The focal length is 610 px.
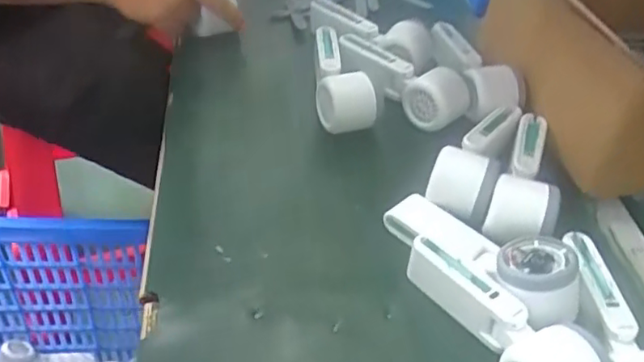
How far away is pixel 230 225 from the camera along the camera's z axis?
525mm

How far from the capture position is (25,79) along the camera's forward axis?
0.80 m

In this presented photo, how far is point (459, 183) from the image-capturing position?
562 millimetres

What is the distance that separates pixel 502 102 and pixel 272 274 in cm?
31.7

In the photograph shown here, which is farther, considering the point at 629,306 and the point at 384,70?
the point at 384,70

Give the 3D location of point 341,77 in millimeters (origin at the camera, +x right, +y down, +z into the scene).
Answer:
(20, -105, 625)

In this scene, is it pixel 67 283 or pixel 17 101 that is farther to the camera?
pixel 67 283

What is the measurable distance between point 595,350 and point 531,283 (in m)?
0.06

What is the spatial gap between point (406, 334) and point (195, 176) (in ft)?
0.78

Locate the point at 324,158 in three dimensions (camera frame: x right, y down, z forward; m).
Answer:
(0.003, -0.022, 0.603)

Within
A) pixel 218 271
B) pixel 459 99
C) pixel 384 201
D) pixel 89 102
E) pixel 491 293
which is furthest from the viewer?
pixel 89 102

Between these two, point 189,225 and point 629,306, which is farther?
point 189,225

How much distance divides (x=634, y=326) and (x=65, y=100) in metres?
0.72

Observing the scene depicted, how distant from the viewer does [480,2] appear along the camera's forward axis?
2.900 ft

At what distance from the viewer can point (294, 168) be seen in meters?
0.58

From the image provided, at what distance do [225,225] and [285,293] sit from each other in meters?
0.09

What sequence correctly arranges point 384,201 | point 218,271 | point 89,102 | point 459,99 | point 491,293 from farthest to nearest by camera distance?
point 89,102 → point 459,99 → point 384,201 → point 218,271 → point 491,293

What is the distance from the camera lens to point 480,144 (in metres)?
0.59

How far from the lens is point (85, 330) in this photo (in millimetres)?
1117

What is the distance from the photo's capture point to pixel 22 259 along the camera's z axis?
0.96 meters

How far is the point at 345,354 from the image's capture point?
1.489 feet

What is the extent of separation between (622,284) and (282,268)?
27.0 cm

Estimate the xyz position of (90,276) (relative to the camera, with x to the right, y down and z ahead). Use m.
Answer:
(-0.385, 0.159, 1.018)
